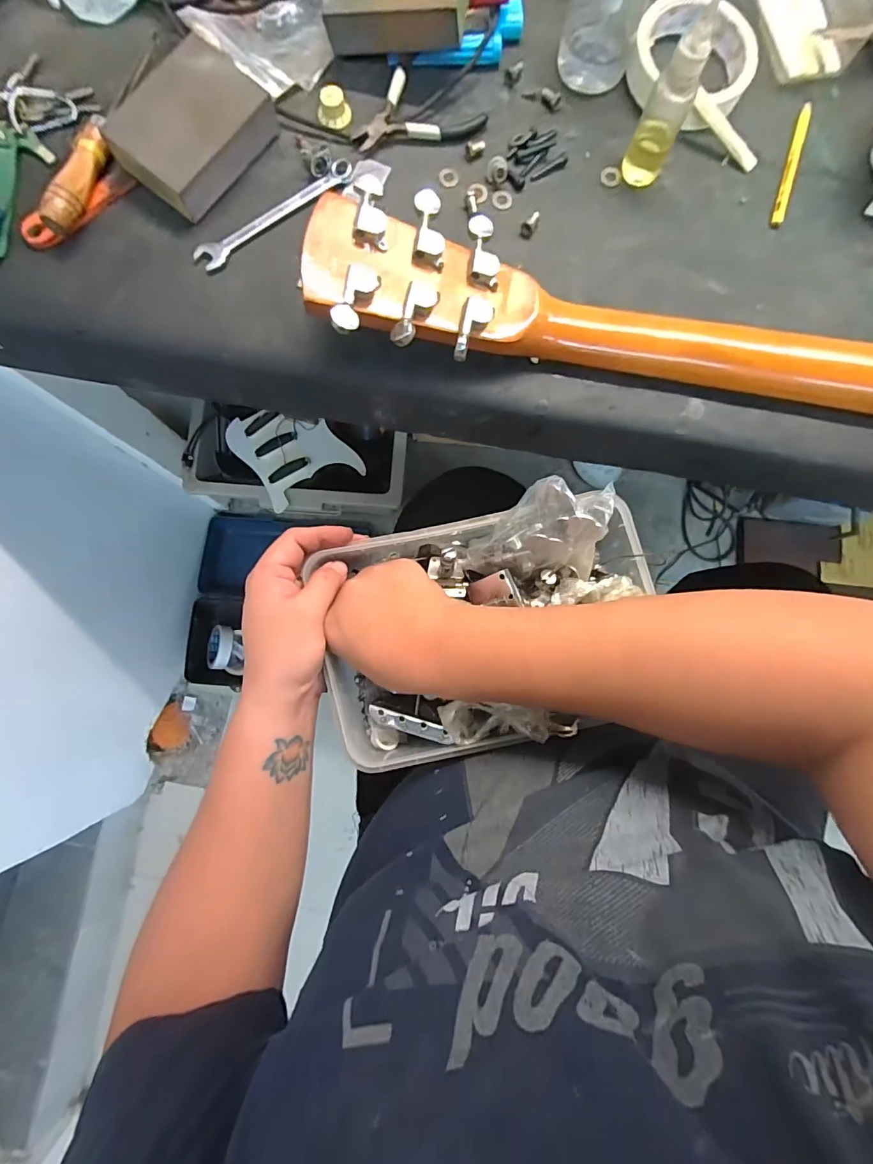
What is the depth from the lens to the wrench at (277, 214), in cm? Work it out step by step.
Edges: (196, 263), (352, 166)
Actual size parallel to the image plane ≈ 13.6 cm
Size in the image = √((352 - 196)² + (263 - 166)²) = 184 px
Focal length ≈ 450 px
Distance = focal length × actual size / size in the image = 450 × 13.6 / 184 = 33.3 cm
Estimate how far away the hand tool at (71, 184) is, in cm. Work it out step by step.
Edges: (20, 231), (112, 156)
Actual size parallel to the image plane ≈ 8.5 cm
Size in the image = √((112 - 20)² + (231 - 156)²) = 119 px
Distance = focal length × actual size / size in the image = 450 × 8.5 / 119 = 32.1 cm
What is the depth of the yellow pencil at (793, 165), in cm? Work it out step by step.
Edges: (808, 102), (774, 229)
Actual size parallel to the image plane ≈ 10.1 cm
Size in the image = √((808 - 774)² + (229 - 102)²) = 131 px
Distance = focal length × actual size / size in the image = 450 × 10.1 / 131 = 34.7 cm
